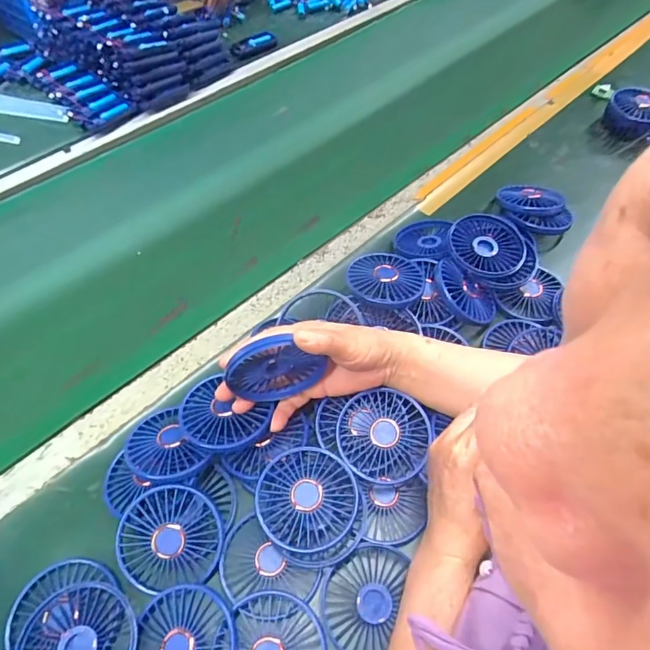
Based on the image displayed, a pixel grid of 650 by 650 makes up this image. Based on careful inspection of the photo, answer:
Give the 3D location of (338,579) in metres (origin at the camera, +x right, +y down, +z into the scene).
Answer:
(0.011, 0.217, 0.417)

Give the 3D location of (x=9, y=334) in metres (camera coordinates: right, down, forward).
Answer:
(-0.369, 0.011, 0.573)

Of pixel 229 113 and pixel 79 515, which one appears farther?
pixel 229 113

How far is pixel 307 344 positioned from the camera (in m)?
0.39

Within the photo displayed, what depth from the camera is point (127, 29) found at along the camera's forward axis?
811 millimetres

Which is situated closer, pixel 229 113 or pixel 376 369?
pixel 376 369

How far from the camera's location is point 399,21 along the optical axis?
3.317 feet

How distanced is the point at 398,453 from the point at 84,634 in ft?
0.95

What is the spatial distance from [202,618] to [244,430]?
0.15 metres

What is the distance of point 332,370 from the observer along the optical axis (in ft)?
1.48

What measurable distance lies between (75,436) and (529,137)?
752 millimetres

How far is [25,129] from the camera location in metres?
0.77

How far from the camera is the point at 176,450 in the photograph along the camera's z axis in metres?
0.45

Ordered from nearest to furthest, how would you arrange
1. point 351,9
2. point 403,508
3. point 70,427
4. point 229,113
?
point 403,508 → point 70,427 → point 229,113 → point 351,9

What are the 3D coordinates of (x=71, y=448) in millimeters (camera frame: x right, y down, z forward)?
(-248, 121, 481)

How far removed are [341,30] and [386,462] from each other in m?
0.89

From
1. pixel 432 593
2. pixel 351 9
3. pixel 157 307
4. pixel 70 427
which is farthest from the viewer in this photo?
pixel 351 9

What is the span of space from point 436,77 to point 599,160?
354mm

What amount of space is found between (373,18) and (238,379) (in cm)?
93.2

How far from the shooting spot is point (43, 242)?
70.5 centimetres

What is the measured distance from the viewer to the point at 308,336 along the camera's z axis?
38.5 cm

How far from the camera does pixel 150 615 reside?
0.39m
